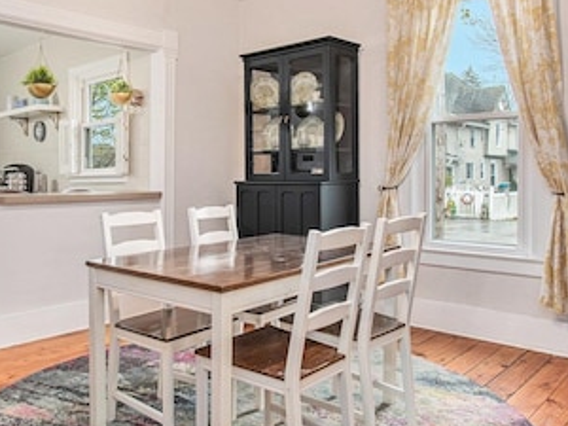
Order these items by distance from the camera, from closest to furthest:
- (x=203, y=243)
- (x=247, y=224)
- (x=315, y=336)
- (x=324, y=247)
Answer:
(x=324, y=247) < (x=315, y=336) < (x=203, y=243) < (x=247, y=224)

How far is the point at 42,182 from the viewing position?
6.09 meters

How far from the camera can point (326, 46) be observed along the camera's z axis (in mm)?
3929

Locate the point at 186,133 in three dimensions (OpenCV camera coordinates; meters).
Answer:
(-0.79, -0.65, 4.50)

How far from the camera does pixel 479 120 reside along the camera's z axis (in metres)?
3.71

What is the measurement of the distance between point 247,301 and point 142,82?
3.49m

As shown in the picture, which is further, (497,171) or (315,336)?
(497,171)

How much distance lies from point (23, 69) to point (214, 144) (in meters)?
3.23

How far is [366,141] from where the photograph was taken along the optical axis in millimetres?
4166

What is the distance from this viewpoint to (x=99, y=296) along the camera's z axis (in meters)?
2.23

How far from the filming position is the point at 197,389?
2014mm

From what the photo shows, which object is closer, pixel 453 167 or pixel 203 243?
pixel 203 243

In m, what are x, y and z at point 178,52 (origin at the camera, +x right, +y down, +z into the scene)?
(-0.84, -1.29, 4.38)

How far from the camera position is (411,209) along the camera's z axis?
158 inches

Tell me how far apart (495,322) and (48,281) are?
9.41 feet

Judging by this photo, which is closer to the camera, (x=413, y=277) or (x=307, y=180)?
(x=413, y=277)

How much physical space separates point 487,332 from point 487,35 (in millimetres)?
1891

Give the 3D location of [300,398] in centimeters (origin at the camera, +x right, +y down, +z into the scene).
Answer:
(5, 61, 197)

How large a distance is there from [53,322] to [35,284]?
0.94 ft

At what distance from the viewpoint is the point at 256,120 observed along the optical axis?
449 cm

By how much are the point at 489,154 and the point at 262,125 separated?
66.8 inches

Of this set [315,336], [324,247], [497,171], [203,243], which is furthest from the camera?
[497,171]

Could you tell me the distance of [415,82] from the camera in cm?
377
